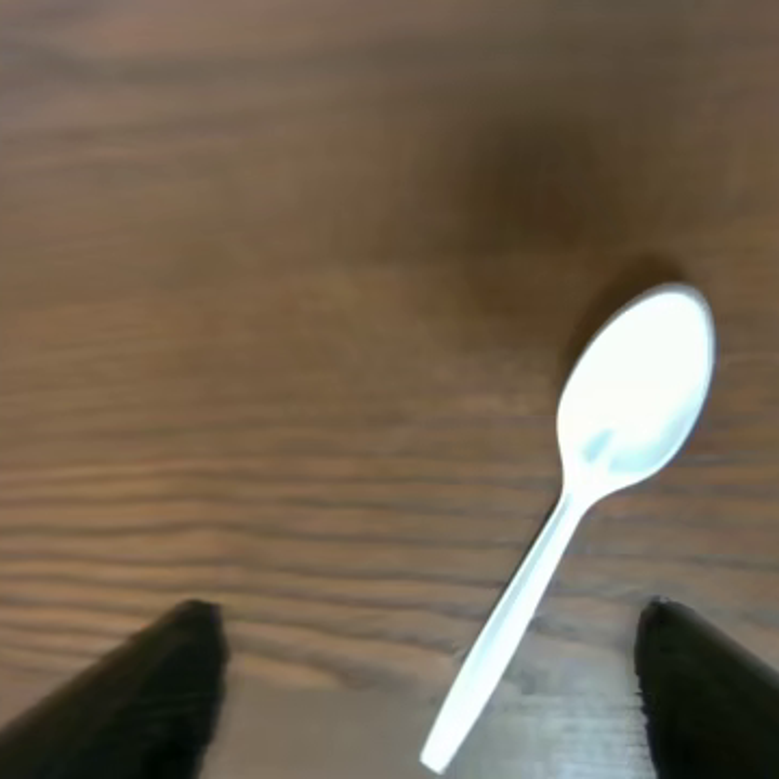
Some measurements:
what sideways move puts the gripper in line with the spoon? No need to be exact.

Right by 6 cm

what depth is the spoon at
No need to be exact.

21 cm

